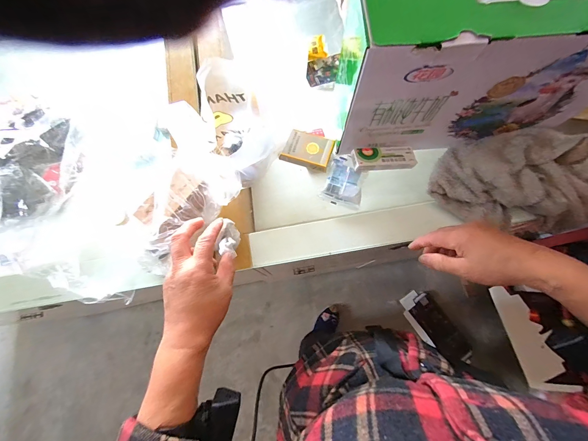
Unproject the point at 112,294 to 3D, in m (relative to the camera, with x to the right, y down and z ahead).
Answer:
(-0.275, 0.112, 0.412)

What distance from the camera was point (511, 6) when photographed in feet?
0.930

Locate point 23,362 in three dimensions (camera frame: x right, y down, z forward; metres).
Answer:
(-1.195, 0.623, 1.208)

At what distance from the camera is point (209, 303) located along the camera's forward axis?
30.3 centimetres

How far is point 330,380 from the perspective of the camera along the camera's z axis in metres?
0.379

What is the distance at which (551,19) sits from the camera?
0.967 ft

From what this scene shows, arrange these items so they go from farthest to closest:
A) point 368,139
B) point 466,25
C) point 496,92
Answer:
point 368,139 → point 496,92 → point 466,25

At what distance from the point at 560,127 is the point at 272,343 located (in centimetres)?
117.7

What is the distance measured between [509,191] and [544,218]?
0.093 m

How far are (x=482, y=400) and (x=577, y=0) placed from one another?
41.4 cm

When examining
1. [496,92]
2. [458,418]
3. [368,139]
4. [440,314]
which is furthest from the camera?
[440,314]

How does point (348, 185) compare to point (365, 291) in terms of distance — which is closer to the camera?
point (348, 185)

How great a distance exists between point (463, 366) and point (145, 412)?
1336 mm

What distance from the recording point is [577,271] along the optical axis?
0.282 m

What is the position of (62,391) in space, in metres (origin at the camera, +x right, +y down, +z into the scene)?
(-1.018, 0.751, 1.210)

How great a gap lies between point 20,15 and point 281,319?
4.791ft

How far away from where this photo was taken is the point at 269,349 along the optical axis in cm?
122.1

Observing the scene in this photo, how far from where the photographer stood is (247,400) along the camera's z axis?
1166 millimetres

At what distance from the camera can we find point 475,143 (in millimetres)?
446

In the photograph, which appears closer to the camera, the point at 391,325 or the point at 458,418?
the point at 458,418

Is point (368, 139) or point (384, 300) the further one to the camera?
point (384, 300)

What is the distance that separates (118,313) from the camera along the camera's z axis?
138.9 cm

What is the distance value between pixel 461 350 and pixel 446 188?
1.080 m
